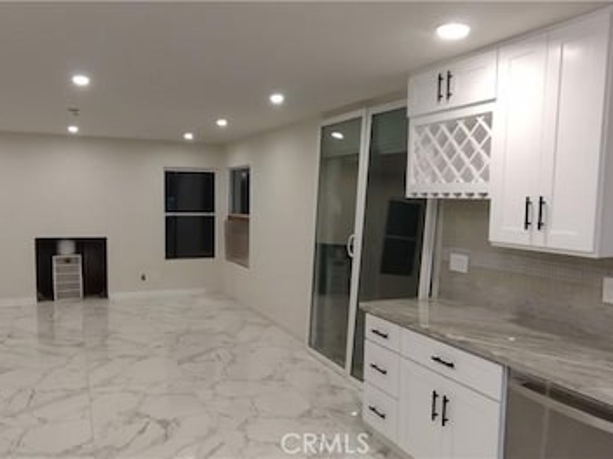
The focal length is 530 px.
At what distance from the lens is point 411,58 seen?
2.96 meters

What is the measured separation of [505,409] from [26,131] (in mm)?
6229

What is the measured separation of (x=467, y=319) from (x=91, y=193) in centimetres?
570

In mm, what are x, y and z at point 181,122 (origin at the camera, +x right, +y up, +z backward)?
(-1327, 1136, -5531)

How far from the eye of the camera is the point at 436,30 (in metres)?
2.50

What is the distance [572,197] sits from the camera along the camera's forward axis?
7.77ft

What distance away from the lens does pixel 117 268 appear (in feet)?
23.9

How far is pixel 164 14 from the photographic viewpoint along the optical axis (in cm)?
229

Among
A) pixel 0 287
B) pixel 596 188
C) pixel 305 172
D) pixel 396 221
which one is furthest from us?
pixel 0 287

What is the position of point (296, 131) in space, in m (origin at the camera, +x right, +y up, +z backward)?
(-0.11, 1.02, -5.50)

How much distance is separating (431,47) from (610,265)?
4.47 ft

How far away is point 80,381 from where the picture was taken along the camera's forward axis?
4.10 meters

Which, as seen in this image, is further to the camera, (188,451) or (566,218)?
(188,451)

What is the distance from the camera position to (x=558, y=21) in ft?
7.84

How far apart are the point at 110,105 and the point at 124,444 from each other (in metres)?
2.79

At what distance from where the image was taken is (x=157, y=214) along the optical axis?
7465 mm

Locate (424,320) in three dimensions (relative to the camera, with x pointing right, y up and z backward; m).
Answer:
(0.62, -0.49, -2.88)

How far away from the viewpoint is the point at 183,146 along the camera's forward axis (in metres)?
7.51

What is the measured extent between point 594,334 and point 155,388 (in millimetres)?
2996

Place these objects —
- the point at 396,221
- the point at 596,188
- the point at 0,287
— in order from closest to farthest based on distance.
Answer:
the point at 596,188, the point at 396,221, the point at 0,287

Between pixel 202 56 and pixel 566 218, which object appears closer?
pixel 566 218

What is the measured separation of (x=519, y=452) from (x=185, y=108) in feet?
12.1
